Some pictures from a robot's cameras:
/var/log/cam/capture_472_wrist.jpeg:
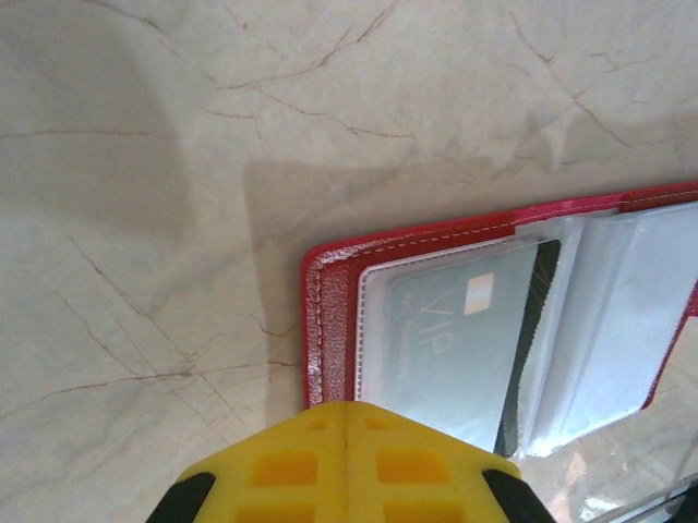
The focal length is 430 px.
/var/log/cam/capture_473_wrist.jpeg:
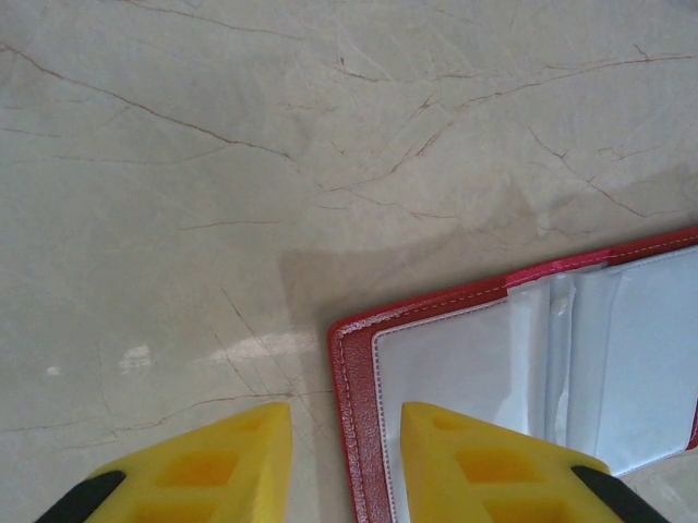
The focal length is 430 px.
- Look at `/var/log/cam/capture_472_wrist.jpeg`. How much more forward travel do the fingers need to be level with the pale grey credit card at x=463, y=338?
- 1 inch.
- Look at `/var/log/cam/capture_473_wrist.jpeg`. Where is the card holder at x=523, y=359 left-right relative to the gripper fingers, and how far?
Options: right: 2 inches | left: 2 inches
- right: 2 inches
